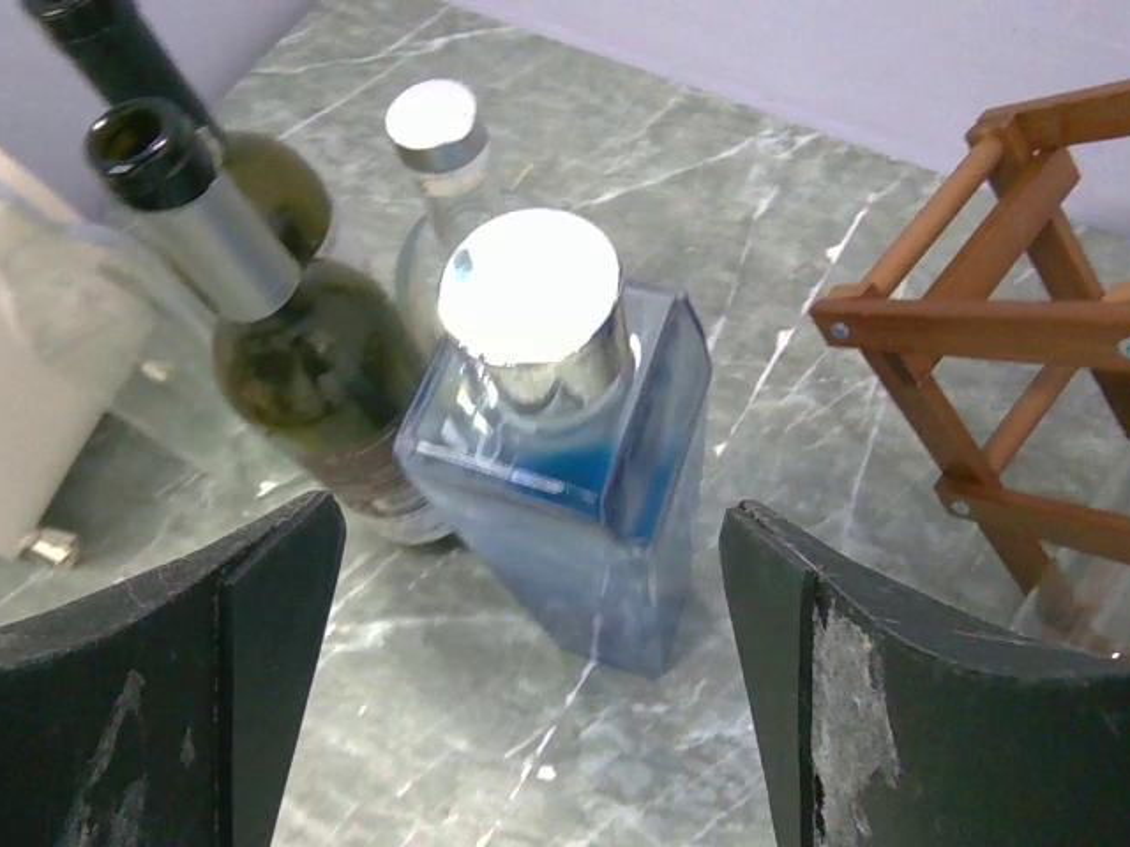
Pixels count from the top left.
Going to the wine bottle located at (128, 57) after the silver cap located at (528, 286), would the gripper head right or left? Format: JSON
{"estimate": "left"}
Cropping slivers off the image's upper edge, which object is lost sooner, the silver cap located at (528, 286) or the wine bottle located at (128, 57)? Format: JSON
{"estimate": "the wine bottle"}
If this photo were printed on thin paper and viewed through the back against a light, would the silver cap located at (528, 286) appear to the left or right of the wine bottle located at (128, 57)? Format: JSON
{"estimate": "left"}
